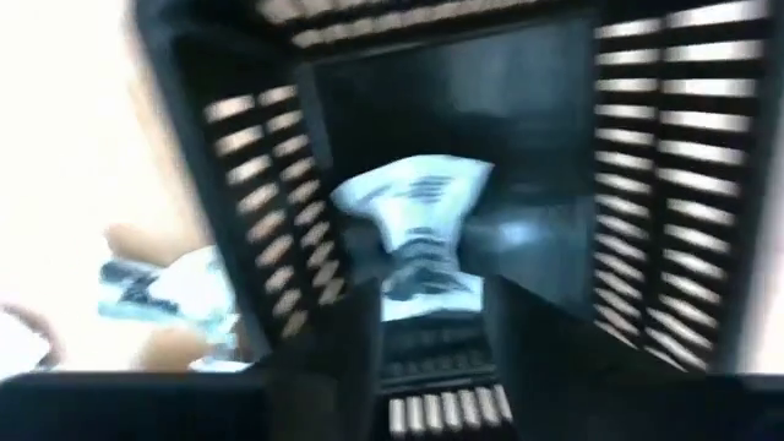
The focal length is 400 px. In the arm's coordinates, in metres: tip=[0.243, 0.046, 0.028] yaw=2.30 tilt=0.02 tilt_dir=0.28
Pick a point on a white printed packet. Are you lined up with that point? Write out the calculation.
White printed packet: pixel (410, 227)
Going straight down, the gripper lands at: (427, 250)
Offset right in the image ≈ -0.005 m
Offset up in the image ≈ 0.007 m
Image right, in the arm's axes = (cos(yaw), sin(yaw)) = (cos(2.30), sin(2.30)) = (-0.666, 0.746)
Image up, in the arm's axes = (-sin(yaw), cos(yaw)) = (-0.746, -0.666)
Move = offset right * image right + offset up * image up = -0.005 * (-0.666, 0.746) + 0.007 * (-0.746, -0.666) = (-0.002, -0.008) m
New position = tip + move = (0.243, 0.046) + (-0.002, -0.008) = (0.241, 0.038) m
Distance to move = sqrt((-0.002)^2 + (-0.008)^2) = 0.008 m
Lined up (within 0.02 m)? 0.008 < 0.02, so yes
